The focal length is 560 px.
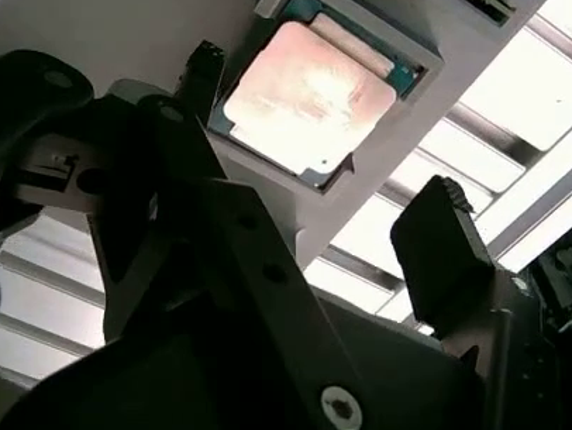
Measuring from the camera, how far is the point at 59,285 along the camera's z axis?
25.4 centimetres

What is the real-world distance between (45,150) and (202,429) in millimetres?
56

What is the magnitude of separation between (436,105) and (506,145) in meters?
0.040

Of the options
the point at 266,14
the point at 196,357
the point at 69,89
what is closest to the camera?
the point at 196,357

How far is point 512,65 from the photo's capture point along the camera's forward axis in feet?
0.605

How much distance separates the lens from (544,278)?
3.505 feet

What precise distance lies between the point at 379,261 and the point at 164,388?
184mm

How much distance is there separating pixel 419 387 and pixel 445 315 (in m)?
0.046

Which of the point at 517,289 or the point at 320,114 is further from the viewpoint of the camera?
the point at 320,114

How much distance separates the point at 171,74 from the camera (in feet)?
0.592

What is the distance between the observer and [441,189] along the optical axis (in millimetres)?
144

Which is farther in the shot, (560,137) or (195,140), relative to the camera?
(560,137)

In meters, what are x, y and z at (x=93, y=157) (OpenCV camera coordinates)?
(-0.034, -0.010, 0.099)

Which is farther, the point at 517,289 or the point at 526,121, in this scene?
the point at 526,121

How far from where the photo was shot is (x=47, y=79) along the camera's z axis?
9.7 centimetres

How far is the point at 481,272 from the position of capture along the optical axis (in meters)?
0.124

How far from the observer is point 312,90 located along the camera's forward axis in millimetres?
167

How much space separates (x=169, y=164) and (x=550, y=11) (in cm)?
14.1

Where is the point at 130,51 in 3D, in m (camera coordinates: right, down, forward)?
(-0.050, -0.052, 0.176)

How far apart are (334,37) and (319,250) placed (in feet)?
0.312

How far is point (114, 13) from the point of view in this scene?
0.552ft

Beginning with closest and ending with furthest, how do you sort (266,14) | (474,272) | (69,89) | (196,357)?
1. (196,357)
2. (69,89)
3. (474,272)
4. (266,14)

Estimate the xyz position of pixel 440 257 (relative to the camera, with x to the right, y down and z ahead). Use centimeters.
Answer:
(3.6, 1.0, 13.4)
